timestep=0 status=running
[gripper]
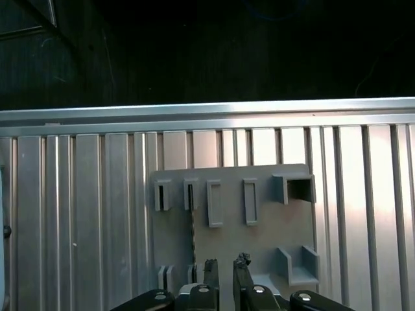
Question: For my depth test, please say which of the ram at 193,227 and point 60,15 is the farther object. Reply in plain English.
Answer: Point 60,15 is the more distant one.

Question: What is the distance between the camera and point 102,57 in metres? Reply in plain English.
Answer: Point 102,57 sits about 1.150 meters away.

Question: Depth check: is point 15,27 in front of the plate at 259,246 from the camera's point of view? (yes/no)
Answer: No.

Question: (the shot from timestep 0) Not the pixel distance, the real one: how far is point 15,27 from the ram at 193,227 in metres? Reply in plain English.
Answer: Estimated: 1.366 meters.

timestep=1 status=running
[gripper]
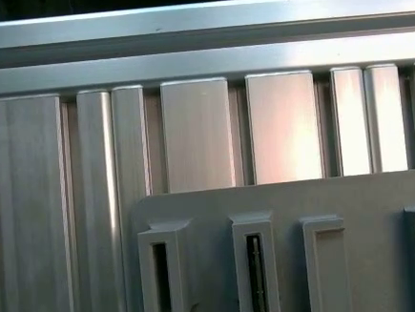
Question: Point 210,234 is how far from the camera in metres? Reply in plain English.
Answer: Roughly 0.163 meters from the viewpoint.

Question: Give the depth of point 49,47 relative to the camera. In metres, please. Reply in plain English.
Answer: Roughly 0.183 meters from the viewpoint.

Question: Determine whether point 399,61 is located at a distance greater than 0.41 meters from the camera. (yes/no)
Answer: No.

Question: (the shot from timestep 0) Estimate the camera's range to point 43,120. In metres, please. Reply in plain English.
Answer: It's roughly 0.346 meters from the lens.

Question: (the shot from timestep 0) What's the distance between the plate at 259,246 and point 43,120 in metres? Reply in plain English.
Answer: My estimate is 0.336 meters.

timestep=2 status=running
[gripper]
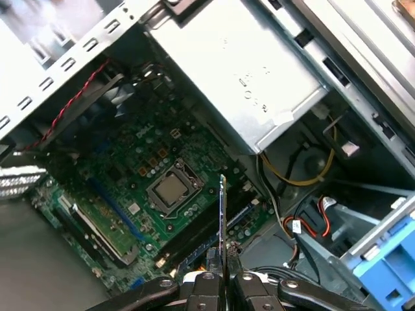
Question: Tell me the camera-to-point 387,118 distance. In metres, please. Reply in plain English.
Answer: Looks like 0.193 meters.

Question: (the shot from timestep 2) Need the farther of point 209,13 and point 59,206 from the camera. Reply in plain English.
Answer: Point 59,206, it's more distant.

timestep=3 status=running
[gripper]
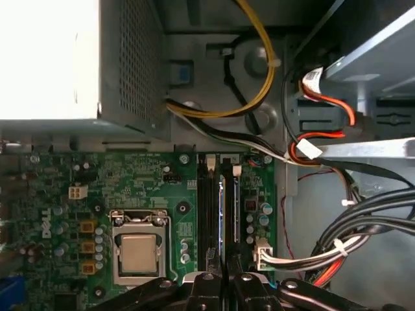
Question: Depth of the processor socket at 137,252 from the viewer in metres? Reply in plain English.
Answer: Depth: 0.219 meters.

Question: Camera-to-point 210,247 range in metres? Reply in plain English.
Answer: About 0.219 meters from the camera.

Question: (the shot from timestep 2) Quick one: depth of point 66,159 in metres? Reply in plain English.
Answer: Estimated at 0.326 meters.

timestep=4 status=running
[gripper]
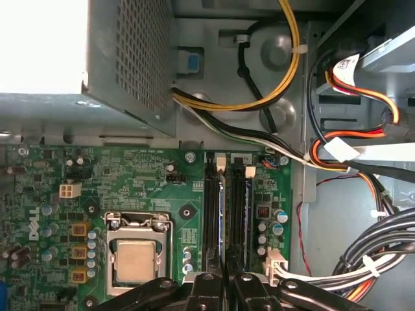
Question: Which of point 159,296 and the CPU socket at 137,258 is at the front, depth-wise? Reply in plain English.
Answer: It looks like point 159,296 is nearer.

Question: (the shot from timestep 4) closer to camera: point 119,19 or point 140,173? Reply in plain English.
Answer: It looks like point 119,19 is nearer.

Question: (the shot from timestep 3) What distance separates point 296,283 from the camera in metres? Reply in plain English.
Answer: 0.105 meters or so.

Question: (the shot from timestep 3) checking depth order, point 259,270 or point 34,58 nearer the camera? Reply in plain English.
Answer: Point 34,58, I think.

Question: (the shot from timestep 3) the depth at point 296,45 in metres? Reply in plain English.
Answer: Close to 0.226 meters.

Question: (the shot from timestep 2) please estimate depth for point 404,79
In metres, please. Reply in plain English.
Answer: Estimated at 0.357 meters.

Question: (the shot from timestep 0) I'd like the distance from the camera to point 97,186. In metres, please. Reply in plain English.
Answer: Close to 0.342 meters.

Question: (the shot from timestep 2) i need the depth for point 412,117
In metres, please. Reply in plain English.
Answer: It's about 0.357 meters away.

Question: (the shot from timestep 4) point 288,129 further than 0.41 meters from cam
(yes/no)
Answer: No.

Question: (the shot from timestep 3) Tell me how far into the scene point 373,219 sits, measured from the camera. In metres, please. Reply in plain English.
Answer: Close to 0.160 meters.

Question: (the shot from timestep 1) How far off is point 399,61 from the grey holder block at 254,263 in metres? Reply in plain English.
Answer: Looks like 0.114 meters.

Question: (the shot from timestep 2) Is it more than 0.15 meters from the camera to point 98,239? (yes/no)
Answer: Yes.

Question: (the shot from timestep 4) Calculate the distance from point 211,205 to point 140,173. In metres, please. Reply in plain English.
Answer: Roughly 0.060 meters.

